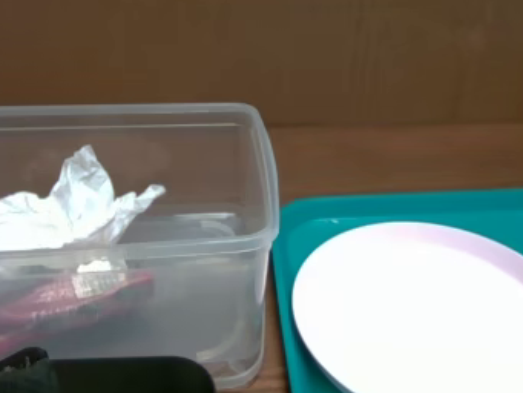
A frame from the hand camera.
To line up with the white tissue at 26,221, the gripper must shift left.
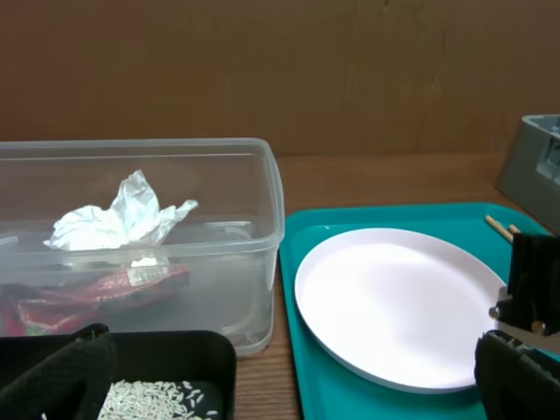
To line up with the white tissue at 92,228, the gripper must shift left.
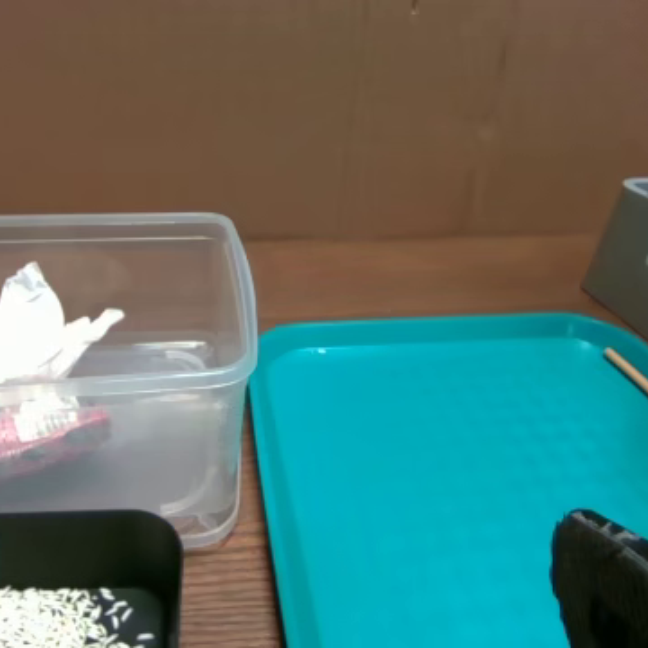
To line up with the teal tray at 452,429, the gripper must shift right.
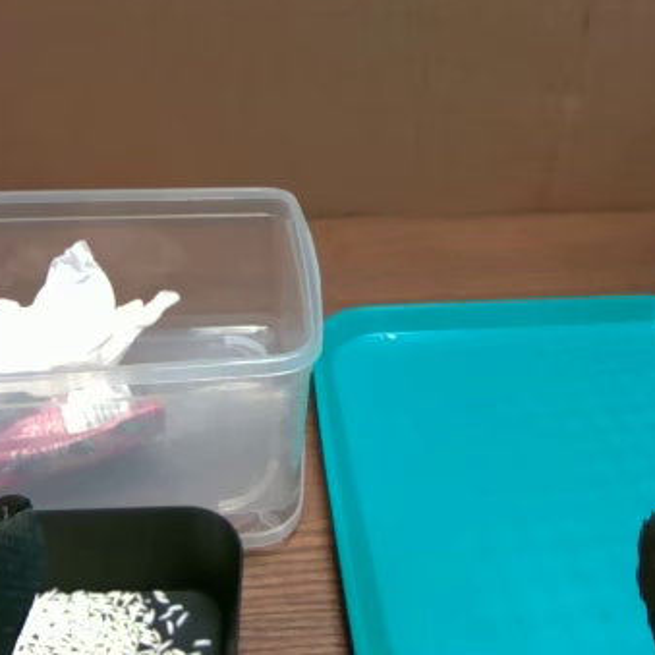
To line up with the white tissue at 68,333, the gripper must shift left.
